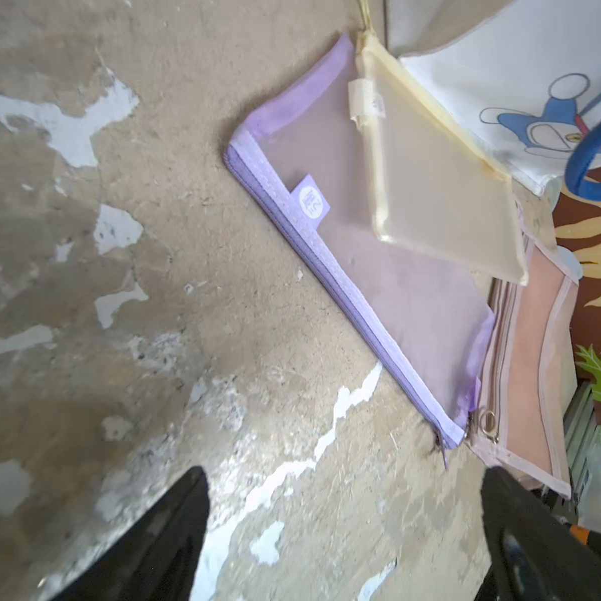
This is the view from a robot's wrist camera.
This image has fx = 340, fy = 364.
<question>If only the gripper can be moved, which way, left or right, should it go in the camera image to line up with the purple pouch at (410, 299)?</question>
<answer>Right.</answer>
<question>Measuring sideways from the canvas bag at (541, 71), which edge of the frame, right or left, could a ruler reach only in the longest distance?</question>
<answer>Left.</answer>
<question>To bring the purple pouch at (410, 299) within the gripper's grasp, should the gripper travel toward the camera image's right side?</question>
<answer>Yes.</answer>
